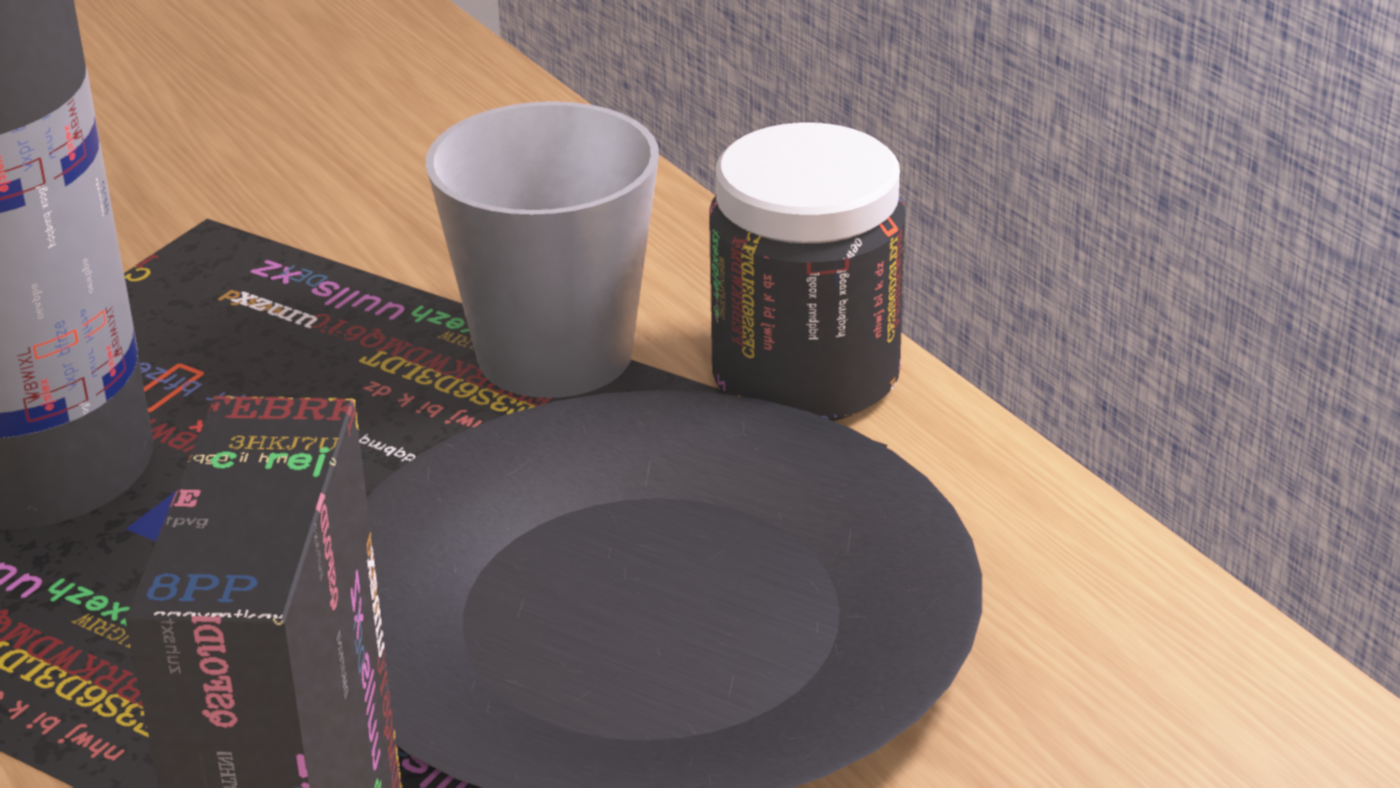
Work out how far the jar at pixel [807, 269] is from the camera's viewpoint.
Approx. 33.7 in

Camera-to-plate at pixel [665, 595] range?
Approx. 32.0 in

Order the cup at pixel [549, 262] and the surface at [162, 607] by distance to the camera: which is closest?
The surface at [162, 607]

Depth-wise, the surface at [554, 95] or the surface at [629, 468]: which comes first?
The surface at [629, 468]

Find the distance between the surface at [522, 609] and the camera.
Approx. 31.8 in

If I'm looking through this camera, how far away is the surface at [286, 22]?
Approx. 47.2 in

